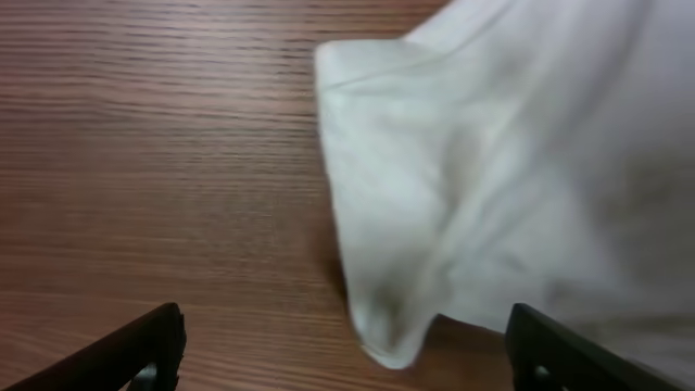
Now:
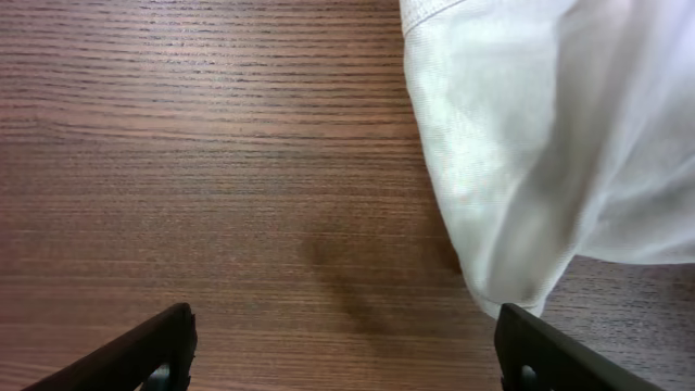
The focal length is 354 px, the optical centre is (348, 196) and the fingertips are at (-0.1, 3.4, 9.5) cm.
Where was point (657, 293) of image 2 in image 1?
out of view
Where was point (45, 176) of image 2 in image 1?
[95, 153]
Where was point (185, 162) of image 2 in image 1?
[228, 140]
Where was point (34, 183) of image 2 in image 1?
[85, 159]
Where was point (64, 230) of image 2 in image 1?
[115, 207]
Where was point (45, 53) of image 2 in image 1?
[95, 31]
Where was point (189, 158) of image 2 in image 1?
[231, 136]
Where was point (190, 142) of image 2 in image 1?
[233, 120]
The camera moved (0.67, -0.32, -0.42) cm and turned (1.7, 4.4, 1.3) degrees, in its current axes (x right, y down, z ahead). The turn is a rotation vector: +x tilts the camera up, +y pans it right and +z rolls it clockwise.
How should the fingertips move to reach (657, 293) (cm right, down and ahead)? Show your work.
In image 1: out of view, so can't triangulate
Depth by eye ≈ 14.5 cm
Right of the camera ≈ 12.9 cm
Down from the camera ≈ 4.0 cm
From the fingertips = (right, down, depth) − fingertips = (12.9, 4.0, 14.5) − (-0.1, 3.4, 9.5) = (13.0, 0.6, 5.0) cm
Would closing now pinch that exact spot? no
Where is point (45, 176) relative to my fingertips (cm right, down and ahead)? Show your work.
In image 1: (95, 153)
Lens distortion: small
Corrected for the turn = (95, 153) rotated by (-1.7, -4.4, -1.3) degrees = (51, 168)
Disparity in y = 168 − 176 = -8 px, too small to triangulate
Depth by eye ≈ 15.3 cm
Right of the camera ≈ -13.3 cm
Down from the camera ≈ -0.9 cm
From the fingertips = (right, down, depth) − fingertips = (-13.3, -0.9, 15.3) − (-0.1, 3.4, 9.5) = (-13.2, -4.3, 5.8) cm
Would closing now pinch that exact spot? no
